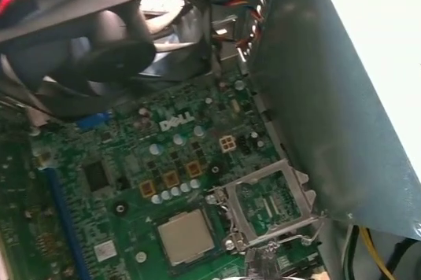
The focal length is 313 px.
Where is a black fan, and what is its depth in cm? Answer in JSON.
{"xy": [109, 30], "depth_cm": 13.0}
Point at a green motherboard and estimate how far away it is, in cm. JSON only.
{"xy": [109, 180], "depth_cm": 23.0}
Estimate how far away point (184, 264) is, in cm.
22.2
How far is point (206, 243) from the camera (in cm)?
22.4
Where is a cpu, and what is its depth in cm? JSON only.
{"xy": [185, 237], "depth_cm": 22.3}
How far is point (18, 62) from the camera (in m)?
0.13
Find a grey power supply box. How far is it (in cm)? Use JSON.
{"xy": [368, 85], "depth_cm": 11.3}
